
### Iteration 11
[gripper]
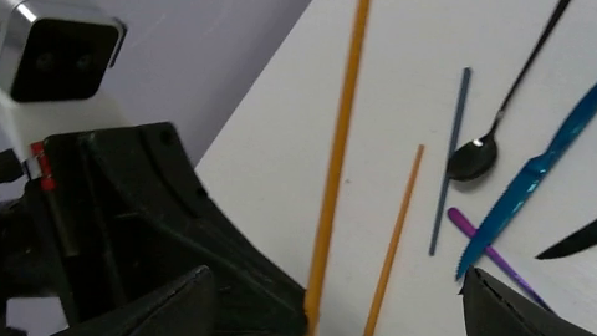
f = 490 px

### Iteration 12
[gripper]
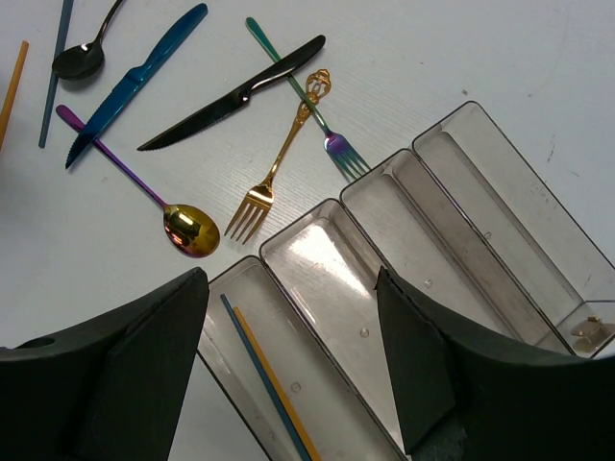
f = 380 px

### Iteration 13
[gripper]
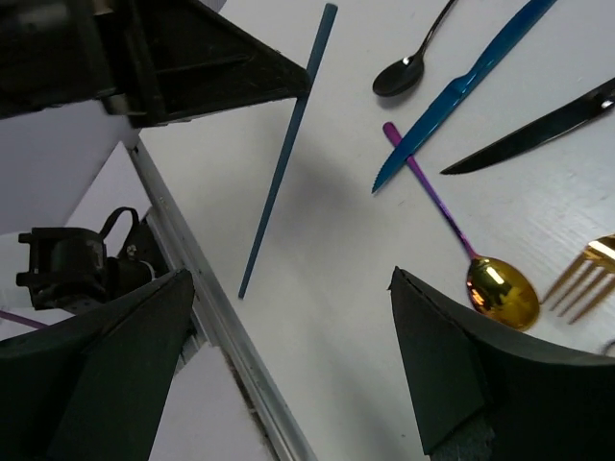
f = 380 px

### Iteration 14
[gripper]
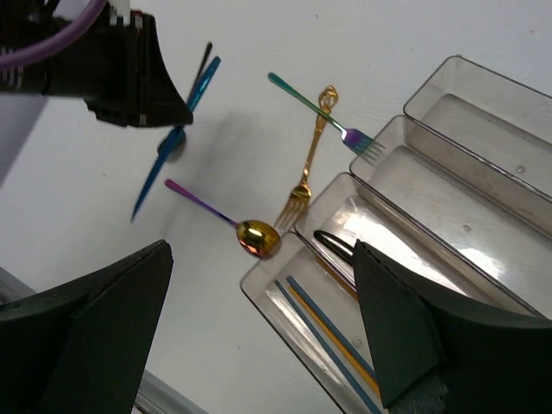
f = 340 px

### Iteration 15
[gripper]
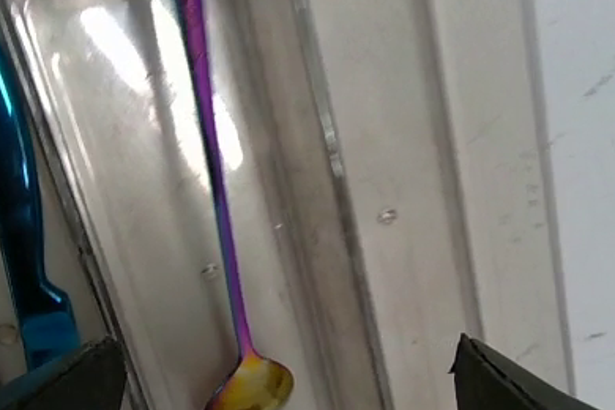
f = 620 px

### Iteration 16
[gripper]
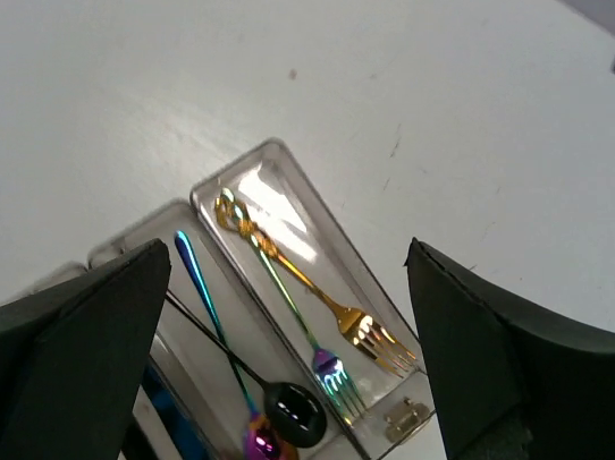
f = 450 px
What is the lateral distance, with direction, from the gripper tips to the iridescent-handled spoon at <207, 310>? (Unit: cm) left: 7.4 centimetres
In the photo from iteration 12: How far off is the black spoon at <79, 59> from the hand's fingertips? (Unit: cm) roughly 35.0 centimetres
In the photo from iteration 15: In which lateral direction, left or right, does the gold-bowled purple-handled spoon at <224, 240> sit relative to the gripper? left
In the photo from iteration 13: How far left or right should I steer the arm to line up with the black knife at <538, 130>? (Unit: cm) right: 17.4 centimetres
